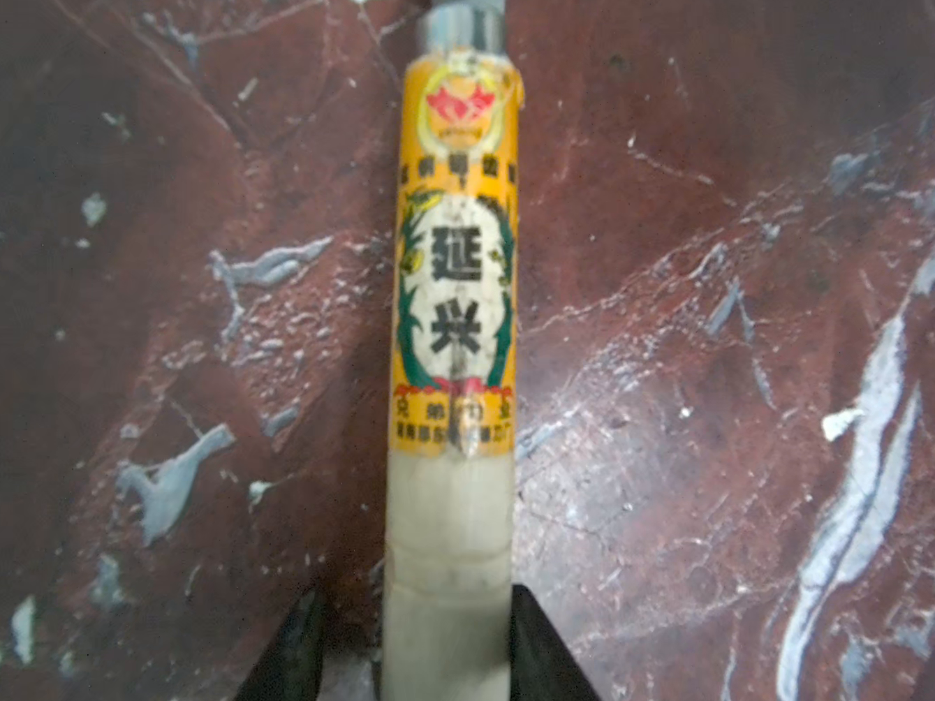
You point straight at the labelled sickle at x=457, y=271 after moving 0.7cm to the right and 6.2cm up.
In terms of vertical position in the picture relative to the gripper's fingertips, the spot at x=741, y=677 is further down.
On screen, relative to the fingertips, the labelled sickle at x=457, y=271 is higher.
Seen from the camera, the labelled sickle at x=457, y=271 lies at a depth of 7.9cm.
